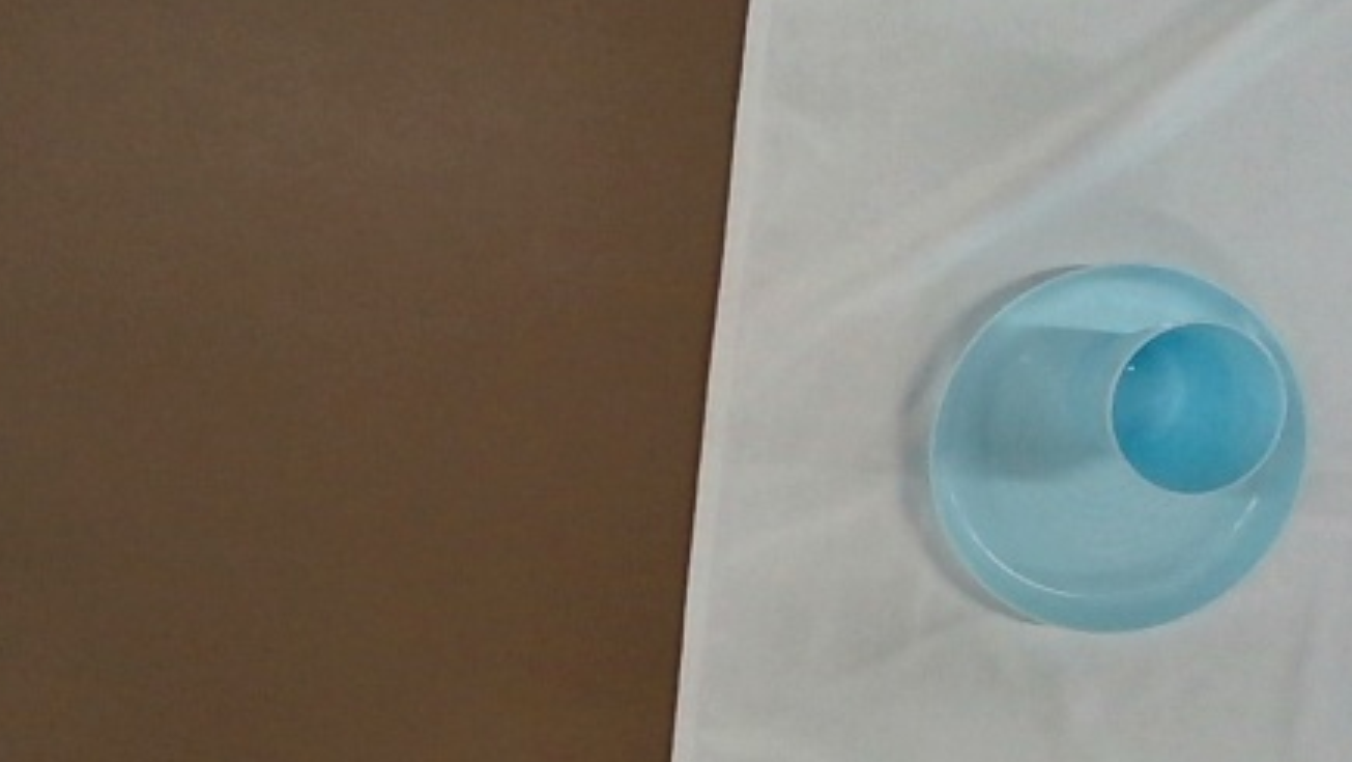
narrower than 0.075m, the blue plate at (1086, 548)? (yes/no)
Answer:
no
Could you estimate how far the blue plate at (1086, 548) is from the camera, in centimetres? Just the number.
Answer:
60.5
